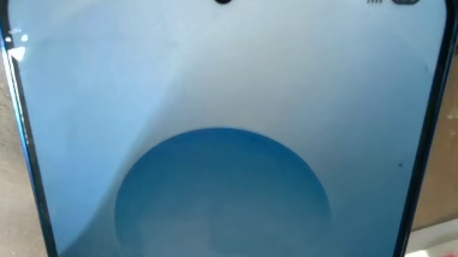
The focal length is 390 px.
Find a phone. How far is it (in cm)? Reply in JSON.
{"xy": [226, 79], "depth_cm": 6.9}
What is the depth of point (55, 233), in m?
0.083
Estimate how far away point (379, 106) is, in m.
0.070
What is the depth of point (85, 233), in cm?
8.2
